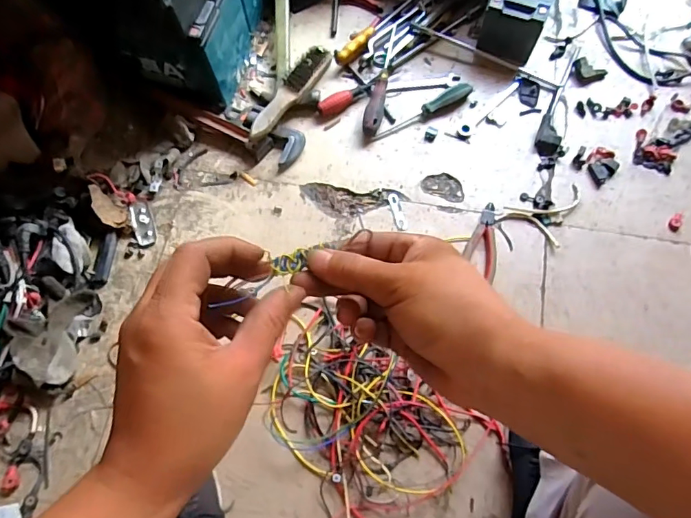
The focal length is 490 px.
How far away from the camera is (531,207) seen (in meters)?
0.786

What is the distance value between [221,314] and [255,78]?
0.698 metres

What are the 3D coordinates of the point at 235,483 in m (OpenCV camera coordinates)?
(-0.148, 0.303, 0.663)

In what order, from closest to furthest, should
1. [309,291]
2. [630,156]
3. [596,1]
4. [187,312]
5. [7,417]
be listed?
1. [187,312]
2. [309,291]
3. [7,417]
4. [630,156]
5. [596,1]

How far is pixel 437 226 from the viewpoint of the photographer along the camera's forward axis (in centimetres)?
78.2

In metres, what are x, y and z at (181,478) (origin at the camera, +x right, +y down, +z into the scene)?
(-0.078, 0.104, 0.232)

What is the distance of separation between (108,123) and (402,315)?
2.473 ft

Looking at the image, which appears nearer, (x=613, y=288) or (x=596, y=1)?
(x=613, y=288)

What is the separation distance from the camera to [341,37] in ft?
3.035

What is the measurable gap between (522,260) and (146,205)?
1.998ft

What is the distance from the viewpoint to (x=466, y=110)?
0.854 metres

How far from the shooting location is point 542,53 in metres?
0.890

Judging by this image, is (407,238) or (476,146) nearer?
(407,238)

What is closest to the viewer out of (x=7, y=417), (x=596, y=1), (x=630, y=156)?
(x=7, y=417)

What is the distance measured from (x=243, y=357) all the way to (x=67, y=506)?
0.102 m

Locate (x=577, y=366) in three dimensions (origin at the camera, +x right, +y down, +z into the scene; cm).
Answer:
(10.6, 4.9, 22.5)

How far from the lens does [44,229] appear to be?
0.743 m

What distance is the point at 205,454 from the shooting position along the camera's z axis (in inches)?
9.35

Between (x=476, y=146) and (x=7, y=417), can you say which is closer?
(x=7, y=417)

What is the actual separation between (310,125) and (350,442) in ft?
1.701

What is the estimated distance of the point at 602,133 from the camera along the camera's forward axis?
83.3 cm

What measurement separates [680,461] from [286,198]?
2.205 ft

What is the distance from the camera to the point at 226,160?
0.839m
